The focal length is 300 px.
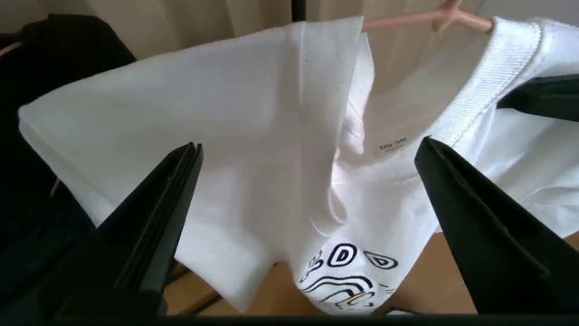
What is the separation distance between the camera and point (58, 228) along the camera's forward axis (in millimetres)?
310

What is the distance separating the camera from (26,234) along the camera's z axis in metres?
0.292

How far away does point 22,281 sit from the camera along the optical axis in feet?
0.936

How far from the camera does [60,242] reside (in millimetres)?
310

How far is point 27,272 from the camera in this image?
0.289 metres

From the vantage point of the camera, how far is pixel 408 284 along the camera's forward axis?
1.125 metres

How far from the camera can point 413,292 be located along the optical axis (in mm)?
1123

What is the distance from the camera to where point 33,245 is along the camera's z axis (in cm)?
29.5
